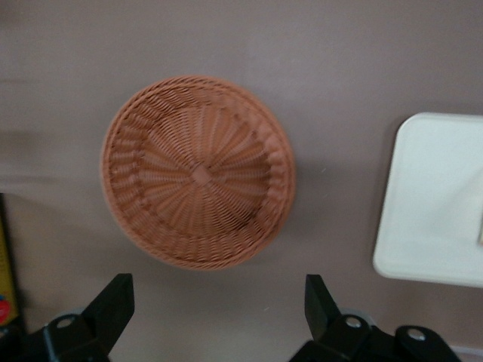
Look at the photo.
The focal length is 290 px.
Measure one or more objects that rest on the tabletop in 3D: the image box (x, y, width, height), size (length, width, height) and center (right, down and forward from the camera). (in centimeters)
brown wicker basket: [102, 76, 193, 194]; [28.1, 27.9, 5.9]; [-6.4, -0.9, 45.7] cm

